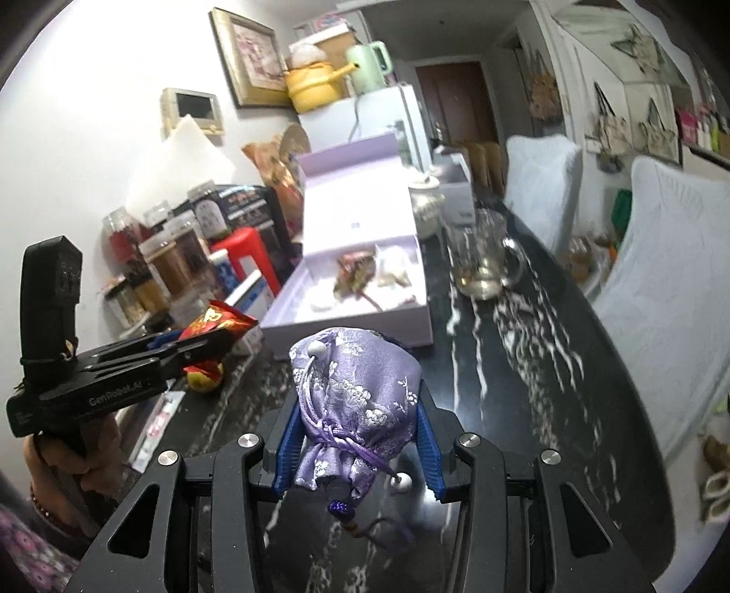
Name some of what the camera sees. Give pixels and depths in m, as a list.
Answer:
- purple brocade pouch (360, 392): 0.097 m

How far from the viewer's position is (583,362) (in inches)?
9.41

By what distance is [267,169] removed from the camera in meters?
0.529

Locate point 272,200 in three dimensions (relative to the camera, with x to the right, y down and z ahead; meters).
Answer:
(-0.188, -0.240, 0.556)

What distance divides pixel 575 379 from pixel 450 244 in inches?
9.52

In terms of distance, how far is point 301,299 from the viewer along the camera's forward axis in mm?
501

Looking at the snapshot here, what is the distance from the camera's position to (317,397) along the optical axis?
0.326 ft

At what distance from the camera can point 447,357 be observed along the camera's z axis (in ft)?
1.032

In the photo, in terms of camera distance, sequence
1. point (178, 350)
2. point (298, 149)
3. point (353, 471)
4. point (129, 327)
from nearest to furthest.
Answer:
1. point (353, 471)
2. point (178, 350)
3. point (129, 327)
4. point (298, 149)

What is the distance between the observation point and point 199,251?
41.1cm

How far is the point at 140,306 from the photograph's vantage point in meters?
0.419

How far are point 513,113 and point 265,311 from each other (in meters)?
3.680

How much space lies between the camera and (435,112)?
3.055 m

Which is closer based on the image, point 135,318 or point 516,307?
point 516,307

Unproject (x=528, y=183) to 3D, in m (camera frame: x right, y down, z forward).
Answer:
(0.541, -0.411, 0.714)

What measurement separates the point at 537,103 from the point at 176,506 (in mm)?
2633

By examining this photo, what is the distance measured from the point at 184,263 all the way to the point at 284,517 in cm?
39.0

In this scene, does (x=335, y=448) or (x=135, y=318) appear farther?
(x=135, y=318)
